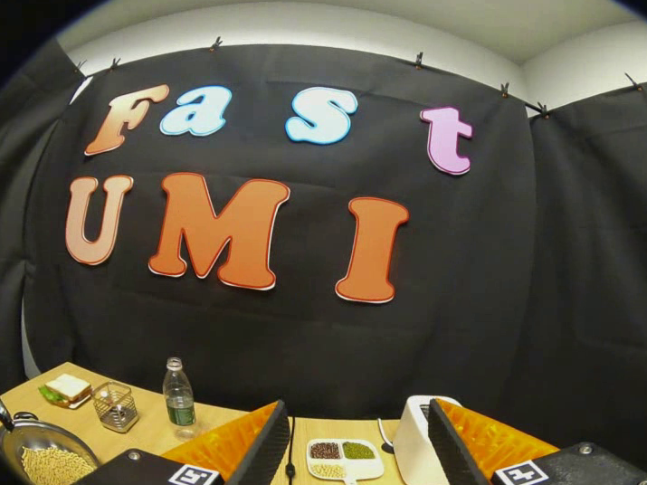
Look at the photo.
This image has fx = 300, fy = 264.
depth of the spot at pixel [559, 351] (cm): 59.1
the spot at pixel [336, 217] distance from viewpoint (cm): 73.2
distance from camera to the spot at pixel [384, 317] (cm): 72.0
